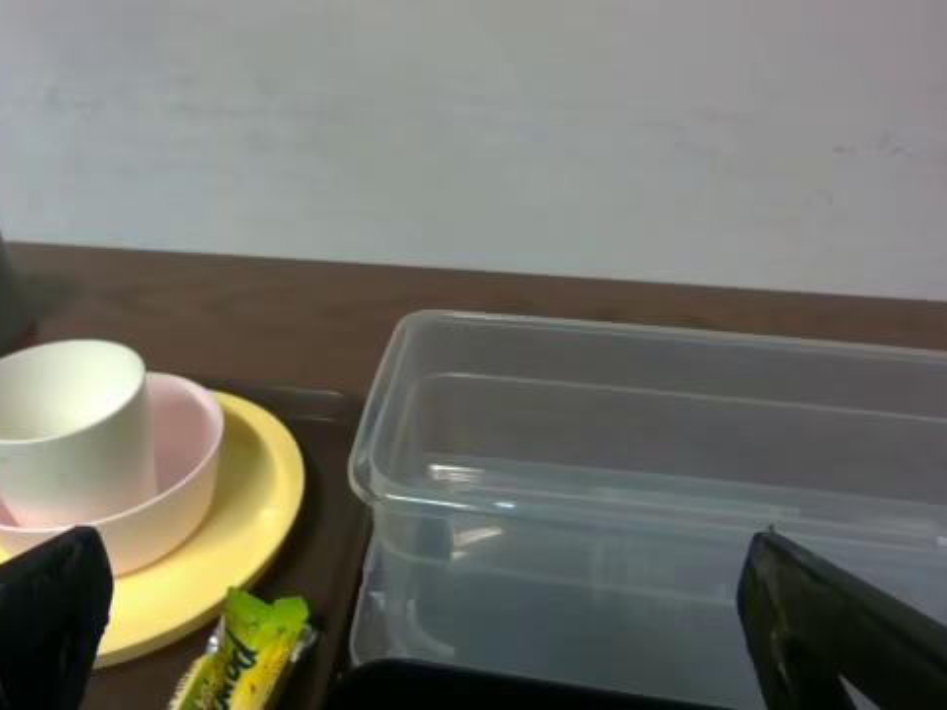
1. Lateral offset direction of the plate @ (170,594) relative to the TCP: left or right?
left
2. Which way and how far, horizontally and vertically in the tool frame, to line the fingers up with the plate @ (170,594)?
left by 11.0 cm and down by 14.4 cm
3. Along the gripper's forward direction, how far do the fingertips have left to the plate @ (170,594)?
14.1 cm
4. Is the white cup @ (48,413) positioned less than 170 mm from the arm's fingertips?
no
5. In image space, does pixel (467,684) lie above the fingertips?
no
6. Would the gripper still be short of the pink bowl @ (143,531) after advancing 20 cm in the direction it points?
no
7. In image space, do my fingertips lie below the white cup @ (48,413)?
yes
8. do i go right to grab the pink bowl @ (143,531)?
no
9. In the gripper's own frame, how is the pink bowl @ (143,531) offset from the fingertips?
left by 12.1 cm, down by 11.6 cm and forward by 14.9 cm
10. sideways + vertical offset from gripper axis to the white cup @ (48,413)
left by 16.9 cm and down by 7.5 cm
